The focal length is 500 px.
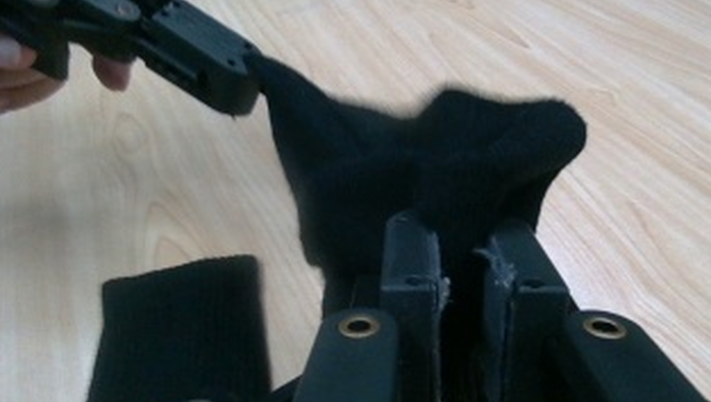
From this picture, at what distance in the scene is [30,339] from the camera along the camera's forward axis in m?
0.236

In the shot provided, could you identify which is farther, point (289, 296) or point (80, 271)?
point (80, 271)

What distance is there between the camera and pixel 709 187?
25.2 cm

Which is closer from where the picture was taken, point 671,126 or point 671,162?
point 671,162

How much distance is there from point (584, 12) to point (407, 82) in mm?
169

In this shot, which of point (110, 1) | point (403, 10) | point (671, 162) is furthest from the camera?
point (403, 10)

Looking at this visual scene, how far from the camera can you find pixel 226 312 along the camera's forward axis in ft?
0.749

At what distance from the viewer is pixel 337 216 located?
105mm

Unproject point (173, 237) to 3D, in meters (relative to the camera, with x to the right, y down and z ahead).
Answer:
(-0.095, 0.020, 0.270)

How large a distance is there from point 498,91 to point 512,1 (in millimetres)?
131

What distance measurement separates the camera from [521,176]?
95 millimetres

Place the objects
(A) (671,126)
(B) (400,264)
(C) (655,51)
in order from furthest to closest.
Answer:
(C) (655,51), (A) (671,126), (B) (400,264)

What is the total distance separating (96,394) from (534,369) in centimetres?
19.7

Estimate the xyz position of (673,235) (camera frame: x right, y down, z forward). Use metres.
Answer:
(0.160, 0.017, 0.233)

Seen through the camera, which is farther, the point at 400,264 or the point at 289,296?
the point at 289,296

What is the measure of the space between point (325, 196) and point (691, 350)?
0.599ft

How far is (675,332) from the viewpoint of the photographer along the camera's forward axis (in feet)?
0.651

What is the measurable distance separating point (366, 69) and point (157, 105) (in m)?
0.146

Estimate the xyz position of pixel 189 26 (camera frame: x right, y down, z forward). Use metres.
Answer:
(-0.056, -0.060, 0.179)

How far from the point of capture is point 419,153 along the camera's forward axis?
101 mm

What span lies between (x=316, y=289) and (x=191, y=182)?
0.362 ft

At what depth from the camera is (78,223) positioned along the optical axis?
28.4cm

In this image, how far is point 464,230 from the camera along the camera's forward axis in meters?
0.091
